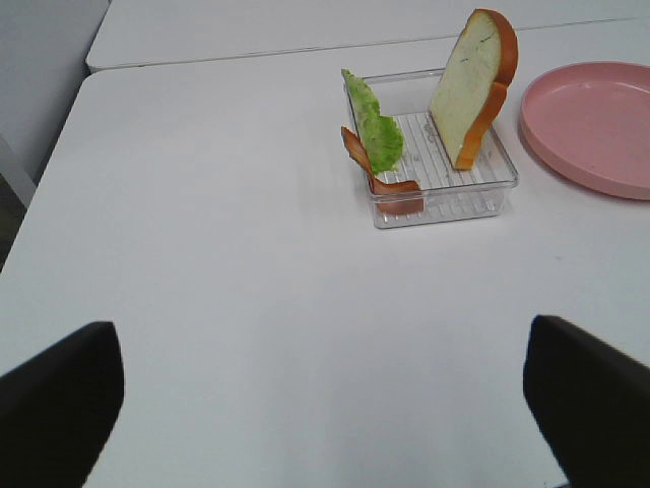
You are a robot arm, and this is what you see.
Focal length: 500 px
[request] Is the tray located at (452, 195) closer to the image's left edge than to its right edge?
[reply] No
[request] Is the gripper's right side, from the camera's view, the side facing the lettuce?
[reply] Yes
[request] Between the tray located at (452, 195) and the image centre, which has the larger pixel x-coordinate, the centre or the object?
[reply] The object
